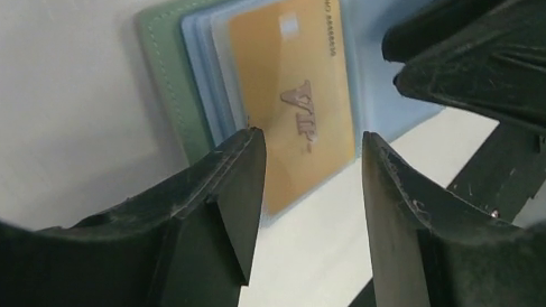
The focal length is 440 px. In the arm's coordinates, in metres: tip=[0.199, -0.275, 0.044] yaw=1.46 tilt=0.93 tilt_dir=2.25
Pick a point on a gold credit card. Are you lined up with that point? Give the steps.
Gold credit card: pixel (288, 42)
Going straight down, the gripper lands at: (265, 115)
Gap right in the image ≈ 0.011 m
Gap up in the image ≈ 0.026 m
Image right, in the arm's axes = (cos(yaw), sin(yaw)) = (cos(1.46), sin(1.46)) = (0.111, 0.994)
Image up, in the arm's axes = (-sin(yaw), cos(yaw)) = (-0.994, 0.111)
Move = gap right · image right + gap up · image up = 0.011 · (0.111, 0.994) + 0.026 · (-0.994, 0.111) = (-0.025, 0.014) m
Target = tip + move = (0.199, -0.275) + (-0.025, 0.014) = (0.174, -0.261) m
Length of the move = √((-0.025)² + 0.014²) = 0.029 m
Lined up (within 0.02 m)? 0.029 ≥ 0.02, so no
